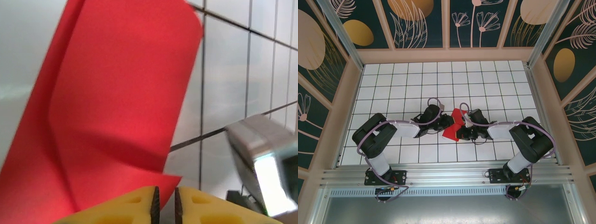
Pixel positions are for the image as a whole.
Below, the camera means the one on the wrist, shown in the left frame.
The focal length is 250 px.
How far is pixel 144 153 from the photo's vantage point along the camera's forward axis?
0.509 feet

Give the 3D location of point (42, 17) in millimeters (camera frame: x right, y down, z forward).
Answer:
(-42, -37, 101)

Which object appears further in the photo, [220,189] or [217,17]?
[220,189]

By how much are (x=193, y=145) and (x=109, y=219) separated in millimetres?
133

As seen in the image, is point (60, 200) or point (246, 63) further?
point (246, 63)

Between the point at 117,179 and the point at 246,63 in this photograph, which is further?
the point at 246,63

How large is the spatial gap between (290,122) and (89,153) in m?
0.45

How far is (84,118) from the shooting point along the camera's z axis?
121 mm

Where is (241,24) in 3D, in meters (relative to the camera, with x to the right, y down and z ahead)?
(0.094, -0.088, 0.248)

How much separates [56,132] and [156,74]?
7.2 cm

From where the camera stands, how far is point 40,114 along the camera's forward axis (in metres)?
0.10

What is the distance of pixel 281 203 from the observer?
0.402ft

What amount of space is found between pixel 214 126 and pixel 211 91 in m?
0.03

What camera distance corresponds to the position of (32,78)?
10.1 centimetres

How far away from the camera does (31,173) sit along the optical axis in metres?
0.10

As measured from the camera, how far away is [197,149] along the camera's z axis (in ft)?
0.67

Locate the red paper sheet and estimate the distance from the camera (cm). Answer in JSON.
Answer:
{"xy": [114, 78], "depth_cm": 13.1}

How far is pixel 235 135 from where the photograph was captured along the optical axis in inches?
5.18
